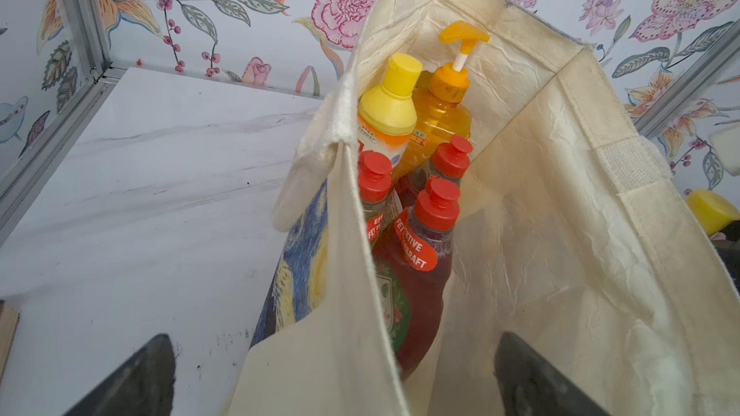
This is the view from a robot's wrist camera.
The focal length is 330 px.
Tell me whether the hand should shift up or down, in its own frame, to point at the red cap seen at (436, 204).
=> down
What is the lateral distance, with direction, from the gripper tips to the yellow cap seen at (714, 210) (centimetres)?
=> 26.7 centimetres right
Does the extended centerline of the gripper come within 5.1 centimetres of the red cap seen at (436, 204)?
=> no
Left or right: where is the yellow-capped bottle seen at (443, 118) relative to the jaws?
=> right
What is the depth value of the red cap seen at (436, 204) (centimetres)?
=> 21.9 centimetres
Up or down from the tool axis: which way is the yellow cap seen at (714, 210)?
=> down
